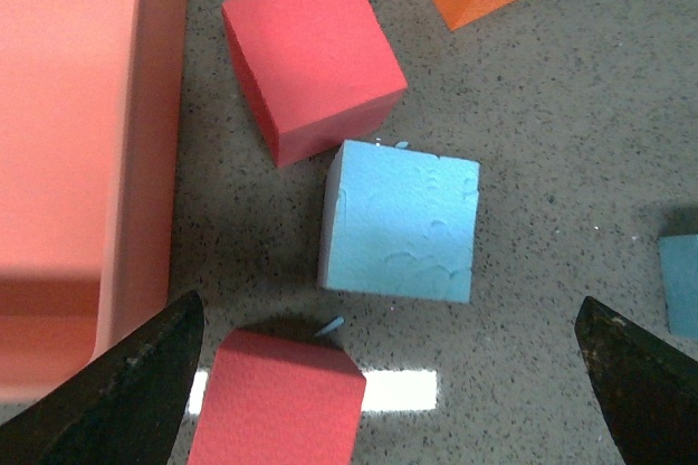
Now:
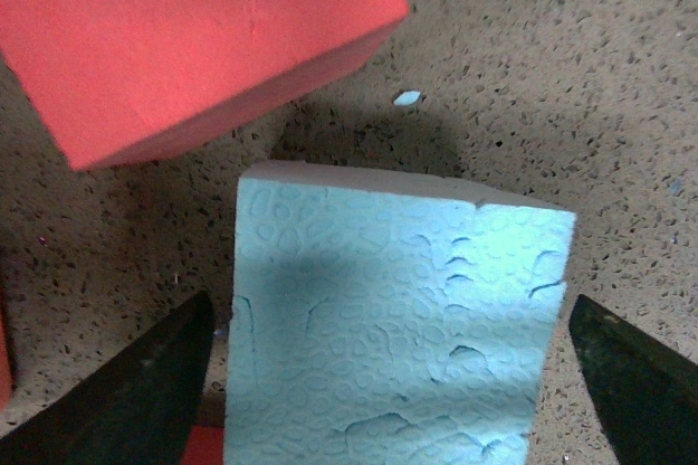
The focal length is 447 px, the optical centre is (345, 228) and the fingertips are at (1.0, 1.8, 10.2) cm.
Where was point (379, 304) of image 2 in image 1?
[399, 196]
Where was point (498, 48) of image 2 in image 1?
[447, 123]
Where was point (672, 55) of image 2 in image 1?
[537, 131]
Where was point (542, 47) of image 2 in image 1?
[469, 124]
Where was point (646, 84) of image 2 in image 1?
[525, 144]
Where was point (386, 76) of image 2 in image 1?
[390, 134]
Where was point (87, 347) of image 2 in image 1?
[213, 278]
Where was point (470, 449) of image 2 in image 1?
[444, 274]
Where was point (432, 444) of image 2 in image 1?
[425, 269]
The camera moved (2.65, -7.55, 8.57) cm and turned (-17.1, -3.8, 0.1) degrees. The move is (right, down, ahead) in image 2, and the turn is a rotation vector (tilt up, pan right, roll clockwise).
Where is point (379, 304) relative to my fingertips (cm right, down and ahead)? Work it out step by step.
In image 1: (399, 196)
Lens distortion: small
Without the rotation = (399, 196) rotated by (17.1, 3.8, -0.1) degrees = (434, 53)
Disparity in y = 53 - 304 = -251 px
Pixels from centre = 53 - 228 = -175 px
Depth = (focal length · move down - pixels from centre · move ahead) / disparity = (447 · (-7.55) - (-175) · 8.57) / (-251) = (-3374.85 - (-1499.75)) / (-251) = -1875.1 / (-251) = 7.5 cm
Right of the camera = (x - centre x) · depth / focal length = (379 - 345) · 7.5 / 447 = 0.6 cm
Down from the camera = (y - centre y) · depth / focal length = (304 - 228) · 7.5 / 447 = 1.3 cm
Offset = (right, down, depth) - fingertips = (0.6, 1.3, 7.5) - (1.0, 1.8, 10.2) = (-0.4, -0.5, -2.7) cm
Would the fingertips close on that exact spot? no
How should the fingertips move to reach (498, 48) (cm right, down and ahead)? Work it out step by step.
In image 1: (447, 123)
Lens distortion: small
Without the rotation = (447, 123) rotated by (17.1, 3.8, -0.1) degrees = (494, -38)
Disparity in y = -38 - 48 = -86 px
Pixels from centre = -38 - 228 = -266 px
Depth = (focal length · move down - pixels from centre · move ahead) / disparity = (447 · (-7.55) - (-266) · 8.57) / (-86) = (-3374.85 - (-2279.62)) / (-86) = -1095.23 / (-86) = 12.7 cm
Right of the camera = (x - centre x) · depth / focal length = (498 - 345) · 12.7 / 447 = 4.3 cm
Down from the camera = (y - centre y) · depth / focal length = (48 - 228) · 12.7 / 447 = -5.1 cm
Offset = (right, down, depth) - fingertips = (4.3, -5.1, 12.7) - (1.0, 1.8, 10.2) = (3.3, -6.9, 2.5) cm
Would the fingertips close on that exact spot? no
